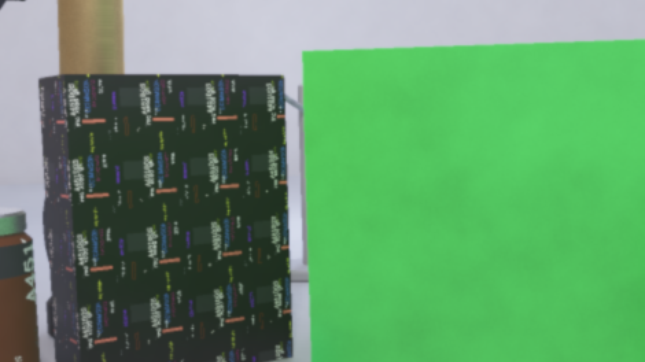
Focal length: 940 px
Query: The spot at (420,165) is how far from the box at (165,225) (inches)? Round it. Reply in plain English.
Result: The distance from the box at (165,225) to the spot at (420,165) is 12 inches.
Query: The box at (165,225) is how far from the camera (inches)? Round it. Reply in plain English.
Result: By my estimate, the box at (165,225) is 27 inches from the camera.
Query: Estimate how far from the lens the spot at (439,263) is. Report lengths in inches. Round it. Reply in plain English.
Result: Seen from the camera, the spot at (439,263) lies at a depth of 17 inches.
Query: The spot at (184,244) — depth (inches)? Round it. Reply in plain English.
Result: The spot at (184,244) appears at a camera distance of 27 inches.
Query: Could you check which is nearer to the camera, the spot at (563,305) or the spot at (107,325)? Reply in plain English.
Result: Looking at the spot at (563,305) and the spot at (107,325), what sits nearer the lens is the spot at (563,305).
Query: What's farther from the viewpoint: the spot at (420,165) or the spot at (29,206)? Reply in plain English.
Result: Out of the spot at (420,165) and the spot at (29,206), the one further from the camera is the spot at (29,206).
